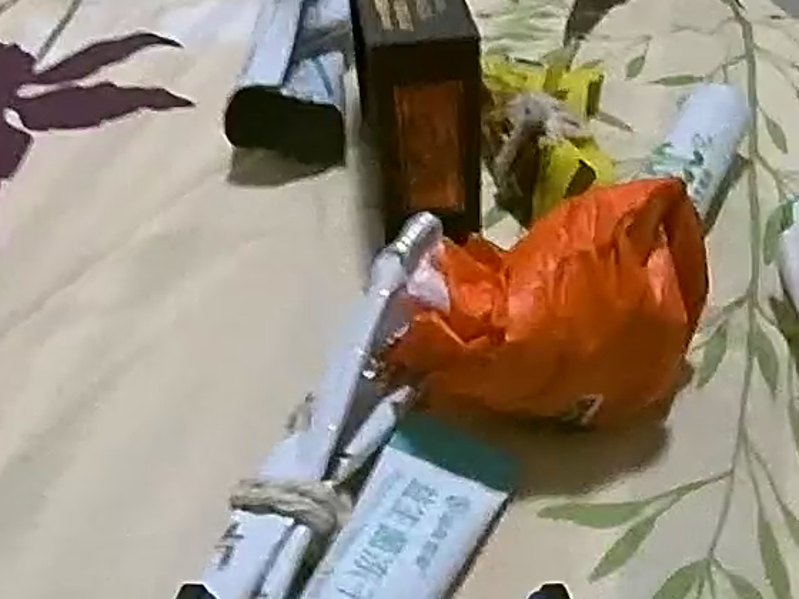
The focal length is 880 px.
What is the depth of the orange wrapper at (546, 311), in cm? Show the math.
Actual size ≈ 3.5 cm
Edge pixels: (538, 219), (557, 419)
Apparent size = √((557 − 538)² + (419 − 219)²) = 201 px
Depth = focal length × actual size / apparent size = 880 × 3.5 / 201 = 15.3 cm
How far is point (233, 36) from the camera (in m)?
0.280
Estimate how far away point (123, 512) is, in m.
0.157
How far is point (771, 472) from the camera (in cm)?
15.3
